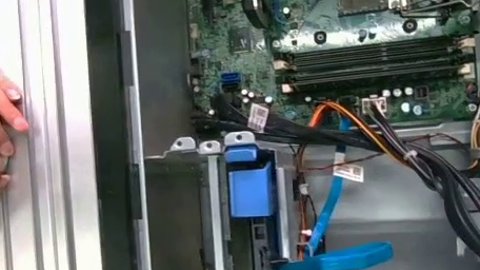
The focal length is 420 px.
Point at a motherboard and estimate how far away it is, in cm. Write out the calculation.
Location: (348, 7)
Edges: (190, 18), (476, 18)
Apparent size = 476 - 190 = 286 px
Real size: about 25.0 cm
Depth = focal length * real size / apparent size = 420 * 25.0 / 286 = 36.7 cm
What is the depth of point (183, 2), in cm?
38.5
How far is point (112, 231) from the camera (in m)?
0.24
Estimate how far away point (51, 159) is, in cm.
44.9
